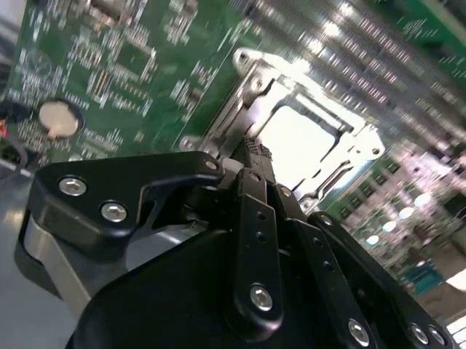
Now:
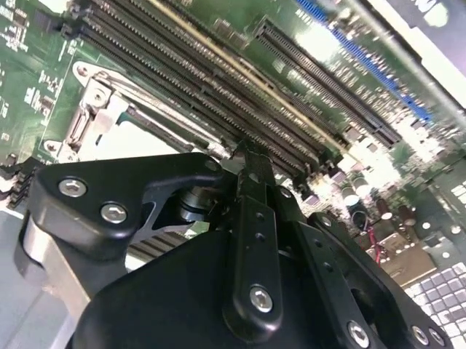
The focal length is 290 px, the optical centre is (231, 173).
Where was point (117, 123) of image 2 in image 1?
[273, 111]
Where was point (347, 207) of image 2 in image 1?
out of view
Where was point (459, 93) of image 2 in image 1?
out of view
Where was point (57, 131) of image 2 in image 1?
[198, 125]
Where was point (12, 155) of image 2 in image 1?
hidden
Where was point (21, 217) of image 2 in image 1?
hidden
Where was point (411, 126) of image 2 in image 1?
out of view
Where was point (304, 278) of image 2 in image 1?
on the gripper
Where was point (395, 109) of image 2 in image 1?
out of view
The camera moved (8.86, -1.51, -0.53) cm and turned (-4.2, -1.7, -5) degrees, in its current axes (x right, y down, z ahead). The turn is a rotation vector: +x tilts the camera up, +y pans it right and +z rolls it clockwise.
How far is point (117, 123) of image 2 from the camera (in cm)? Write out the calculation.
In image 1: (273, 111)
Lens distortion: small
Corrected for the turn = (273, 111) rotated by (4.2, 1.7, 5) degrees = (289, 92)
Disparity in x = 289 − 117 = 172 px
Pixels from centre = 289 − 231 = 58 px
Depth = (focal length × move right − pixels from centre × move ahead) / disparity = (290 × 8.86 − 58 × (-0.53)) / 172 = (2569.4 − (-30.74)) / 172 = 2600.14 / 172 = 15.1 cm
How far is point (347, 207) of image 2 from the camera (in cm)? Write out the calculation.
In image 1: out of view, so can't triangulate
Estimated depth ≈ 18.2 cm
